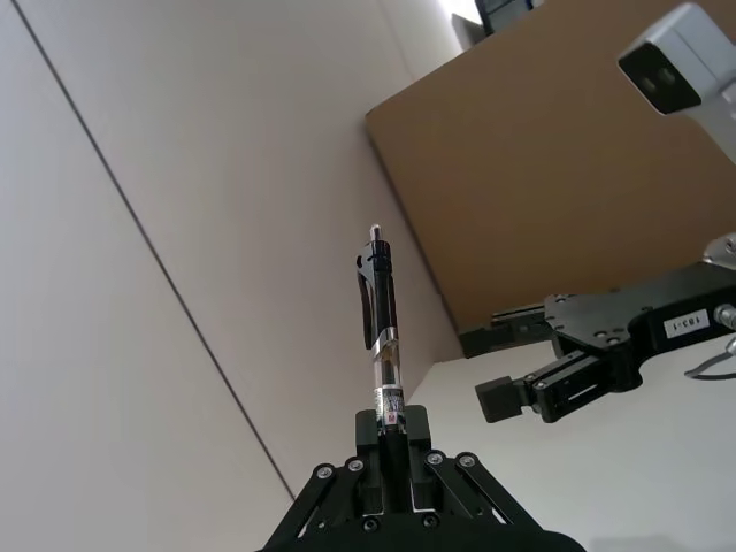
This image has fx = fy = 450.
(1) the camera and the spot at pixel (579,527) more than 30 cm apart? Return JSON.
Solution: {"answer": true}
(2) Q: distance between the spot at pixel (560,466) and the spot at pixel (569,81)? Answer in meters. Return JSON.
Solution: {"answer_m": 0.657}
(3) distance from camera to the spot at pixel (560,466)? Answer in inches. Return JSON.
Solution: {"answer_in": 20.7}
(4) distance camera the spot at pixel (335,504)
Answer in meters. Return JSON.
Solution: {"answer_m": 0.137}
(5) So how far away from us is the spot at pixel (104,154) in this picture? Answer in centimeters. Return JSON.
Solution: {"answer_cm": 50.8}
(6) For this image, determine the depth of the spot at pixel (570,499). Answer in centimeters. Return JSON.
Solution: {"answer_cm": 47.3}
